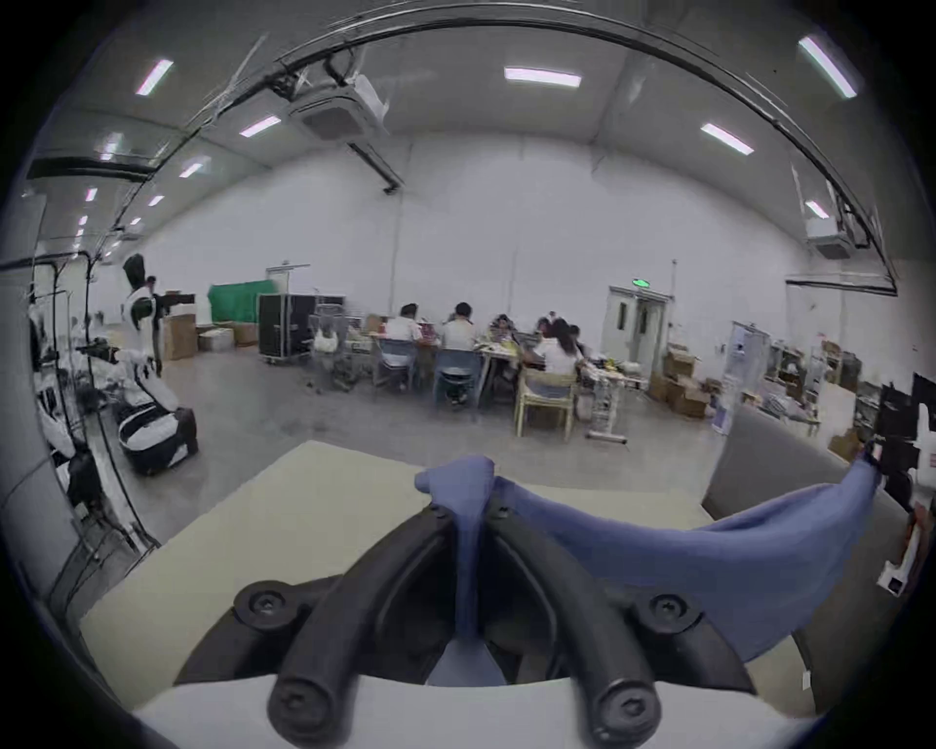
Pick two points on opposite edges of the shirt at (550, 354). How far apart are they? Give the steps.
Real size ≈ 44.2 cm
Opposite edges: (534, 348), (575, 365)
Size in the image = √((575 − 534)² + (365 − 348)²) = 44 px
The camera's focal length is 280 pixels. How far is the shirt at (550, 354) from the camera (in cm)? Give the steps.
Depth = focal length × real size / size in the image = 280 × 44.2 / 44 = 281.3 cm
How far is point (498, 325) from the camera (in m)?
4.468
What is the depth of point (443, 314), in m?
5.707
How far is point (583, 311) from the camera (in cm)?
529.7
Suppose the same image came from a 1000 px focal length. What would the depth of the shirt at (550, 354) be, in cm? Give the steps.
Depth = focal length × real size / size in the image = 1000 × 44.2 / 44 = 1004.5 cm
